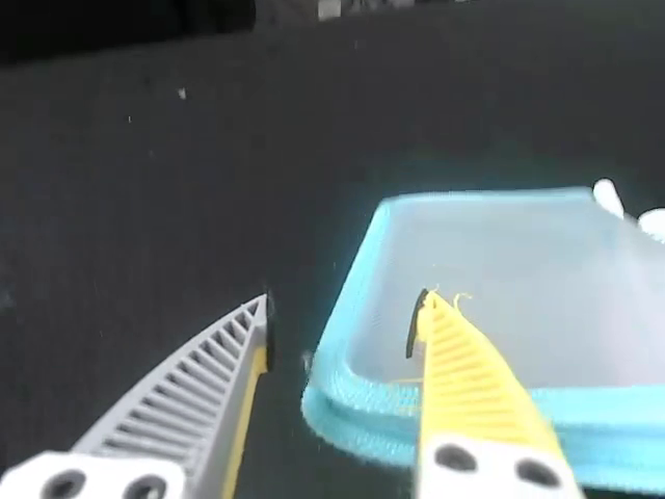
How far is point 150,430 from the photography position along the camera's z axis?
8.5 cm

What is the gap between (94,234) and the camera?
312 millimetres

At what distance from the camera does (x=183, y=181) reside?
0.33 meters

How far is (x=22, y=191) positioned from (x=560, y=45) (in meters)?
0.41

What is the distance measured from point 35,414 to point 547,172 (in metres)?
0.35

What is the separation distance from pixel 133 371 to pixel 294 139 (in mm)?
185

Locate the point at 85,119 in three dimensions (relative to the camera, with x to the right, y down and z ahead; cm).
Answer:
(-17.4, -9.1, 35.1)

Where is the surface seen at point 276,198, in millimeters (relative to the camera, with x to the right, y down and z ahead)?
(-30, -30, 320)

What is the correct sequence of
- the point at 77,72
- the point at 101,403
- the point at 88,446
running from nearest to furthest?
the point at 88,446 → the point at 101,403 → the point at 77,72

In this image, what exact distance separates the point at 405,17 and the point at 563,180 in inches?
7.10

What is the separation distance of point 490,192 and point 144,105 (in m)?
0.26

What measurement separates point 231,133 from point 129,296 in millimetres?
135

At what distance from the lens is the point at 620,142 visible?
33.0 centimetres

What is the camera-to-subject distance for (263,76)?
363 mm

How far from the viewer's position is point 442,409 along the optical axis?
3.66 inches

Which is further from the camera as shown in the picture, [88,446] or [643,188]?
[643,188]

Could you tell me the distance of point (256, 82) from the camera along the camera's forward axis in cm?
36.1

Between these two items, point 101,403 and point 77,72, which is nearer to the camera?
point 101,403

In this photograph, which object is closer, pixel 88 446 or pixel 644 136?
pixel 88 446

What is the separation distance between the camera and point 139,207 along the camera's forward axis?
0.32 metres

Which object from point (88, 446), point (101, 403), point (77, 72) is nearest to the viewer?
point (88, 446)

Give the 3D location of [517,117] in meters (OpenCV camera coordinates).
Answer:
(0.142, -0.089, 0.341)

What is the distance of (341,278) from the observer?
0.29 meters
